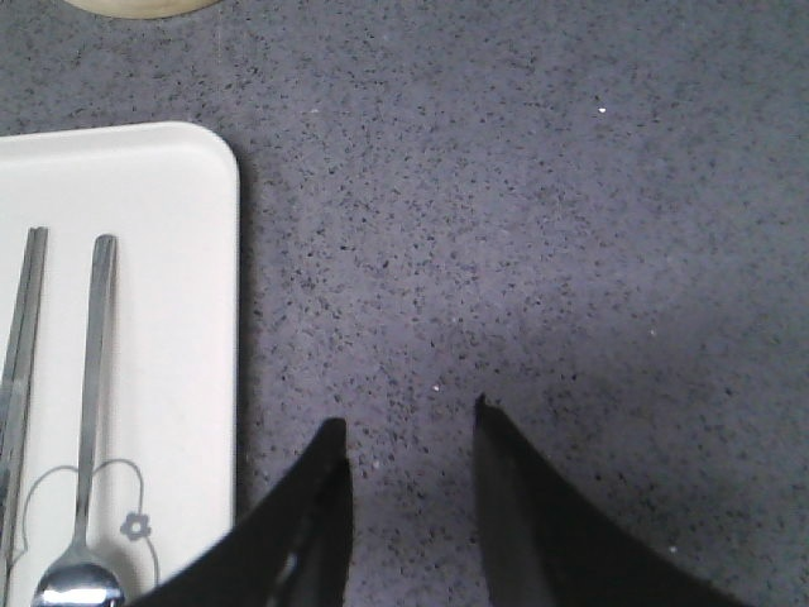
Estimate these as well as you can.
What is the distance that the fingertips are from the spoon at 80,581, in cm?
Answer:
18.3 centimeters
